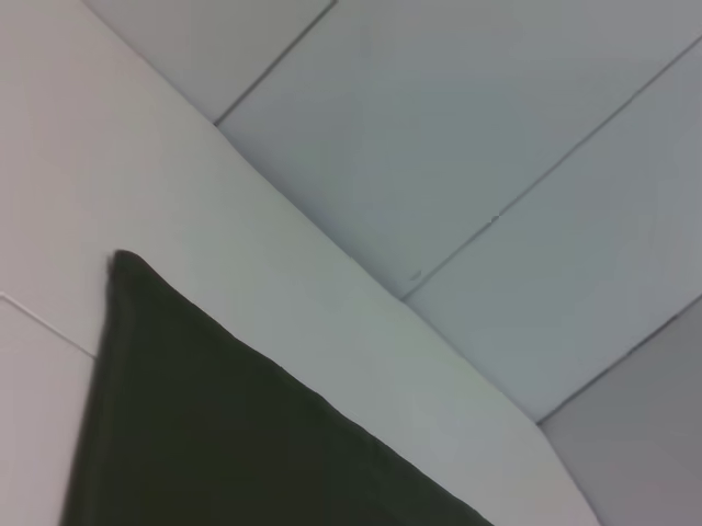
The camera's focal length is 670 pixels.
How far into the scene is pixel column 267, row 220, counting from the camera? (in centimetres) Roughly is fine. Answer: 75
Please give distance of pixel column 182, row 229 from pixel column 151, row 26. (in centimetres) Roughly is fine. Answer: 38
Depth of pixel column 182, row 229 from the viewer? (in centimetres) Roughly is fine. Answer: 53
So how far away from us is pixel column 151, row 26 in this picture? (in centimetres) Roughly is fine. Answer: 79
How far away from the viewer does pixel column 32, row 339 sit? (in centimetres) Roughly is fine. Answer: 30
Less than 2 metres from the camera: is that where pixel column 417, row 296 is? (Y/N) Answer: Y.
